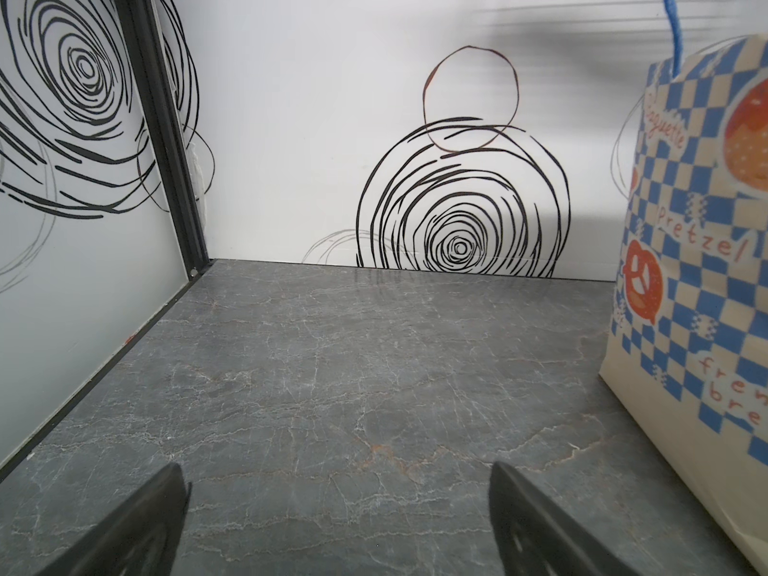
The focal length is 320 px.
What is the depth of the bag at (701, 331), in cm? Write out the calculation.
Physical size ≈ 24.6 cm
Edges: (701, 54), (701, 501)
Size in the image = 501 − 54 = 447 px
Distance from the camera = focal length × physical size ÷ size in the image = 320 × 24.6 ÷ 447 = 17.6 cm
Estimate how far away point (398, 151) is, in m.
0.455
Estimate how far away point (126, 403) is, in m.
0.279
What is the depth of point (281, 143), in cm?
47.3
